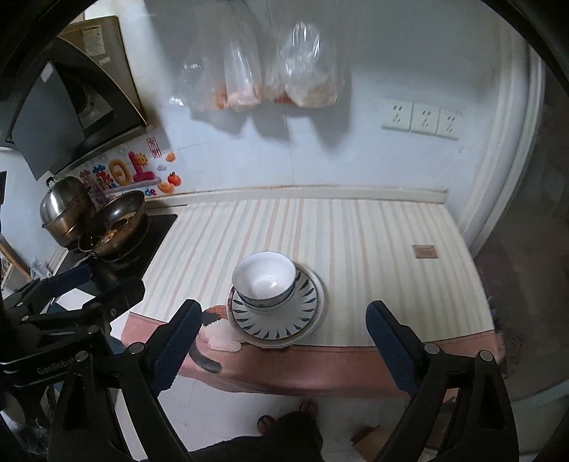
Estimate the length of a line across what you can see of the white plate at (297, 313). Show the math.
Physical size ≈ 21.8 cm
Edge pixels: (232, 325), (323, 293)
Size in the image = √((323 - 232)² + (325 - 293)²) = 96 px
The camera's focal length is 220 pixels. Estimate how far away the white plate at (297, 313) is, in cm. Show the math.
Depth = focal length · physical size / size in the image = 220 · 21.8 / 96 = 50.0 cm
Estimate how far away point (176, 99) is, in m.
0.461
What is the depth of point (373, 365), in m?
0.384
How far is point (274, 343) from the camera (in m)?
0.420
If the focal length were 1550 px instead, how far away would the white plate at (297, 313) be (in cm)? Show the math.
Depth = focal length · physical size / size in the image = 1550 · 21.8 / 96 = 352.0 cm
